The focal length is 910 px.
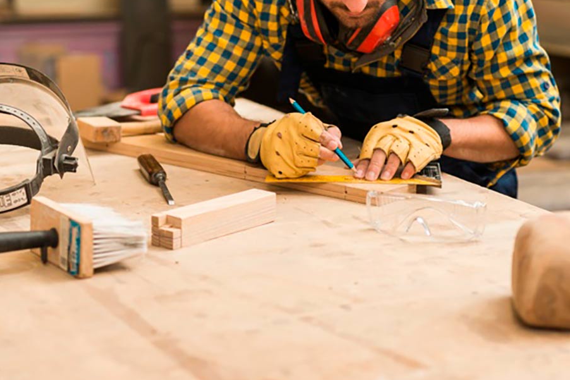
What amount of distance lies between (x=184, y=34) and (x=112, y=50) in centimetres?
53

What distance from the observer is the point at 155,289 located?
60.7 inches

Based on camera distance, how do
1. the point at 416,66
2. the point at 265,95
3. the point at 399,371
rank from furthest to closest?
the point at 265,95, the point at 416,66, the point at 399,371

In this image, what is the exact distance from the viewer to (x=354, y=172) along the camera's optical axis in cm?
216

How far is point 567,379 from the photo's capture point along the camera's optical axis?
1.23 m

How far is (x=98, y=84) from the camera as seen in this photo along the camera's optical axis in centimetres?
596

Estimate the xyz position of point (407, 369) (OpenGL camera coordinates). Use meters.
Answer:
(0.17, -0.25, -1.26)

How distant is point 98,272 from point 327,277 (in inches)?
15.9

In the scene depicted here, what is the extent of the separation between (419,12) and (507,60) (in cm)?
29

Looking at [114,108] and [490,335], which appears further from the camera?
[114,108]

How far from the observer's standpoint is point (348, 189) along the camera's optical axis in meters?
2.04

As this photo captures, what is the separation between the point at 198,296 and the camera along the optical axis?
151 cm

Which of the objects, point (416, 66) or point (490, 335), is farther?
point (416, 66)

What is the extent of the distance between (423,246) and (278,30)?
1.05 m

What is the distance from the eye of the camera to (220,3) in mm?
2617

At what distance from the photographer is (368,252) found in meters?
1.71

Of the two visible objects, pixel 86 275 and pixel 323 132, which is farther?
pixel 323 132

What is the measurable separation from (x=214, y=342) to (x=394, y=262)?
0.45 meters

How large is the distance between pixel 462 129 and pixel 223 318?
1.16m

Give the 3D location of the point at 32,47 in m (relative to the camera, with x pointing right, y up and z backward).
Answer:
(-1.62, 0.92, -5.84)

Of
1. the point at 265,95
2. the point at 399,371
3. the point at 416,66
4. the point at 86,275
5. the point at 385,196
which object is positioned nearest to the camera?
the point at 399,371

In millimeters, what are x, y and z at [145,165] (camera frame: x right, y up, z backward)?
(-343, 59, -2226)

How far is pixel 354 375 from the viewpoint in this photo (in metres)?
1.24
